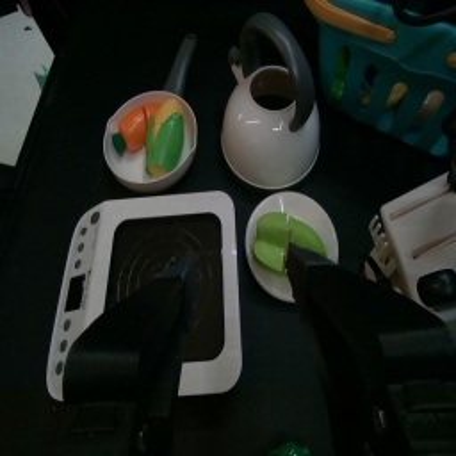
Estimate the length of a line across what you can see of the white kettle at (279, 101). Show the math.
Actual size ≈ 9.6 cm
Opposite edges: (228, 101), (316, 101)
Size in pixels = 316 − 228 = 88 px
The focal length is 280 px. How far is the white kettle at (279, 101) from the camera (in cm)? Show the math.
Depth = focal length × actual size ÷ size in pixels = 280 × 9.6 ÷ 88 = 30.5 cm
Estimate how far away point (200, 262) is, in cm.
26.9
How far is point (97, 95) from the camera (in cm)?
41.7
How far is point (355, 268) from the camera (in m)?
0.277
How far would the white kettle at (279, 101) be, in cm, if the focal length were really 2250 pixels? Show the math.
Depth = focal length × actual size ÷ size in pixels = 2250 × 9.6 ÷ 88 = 245.5 cm
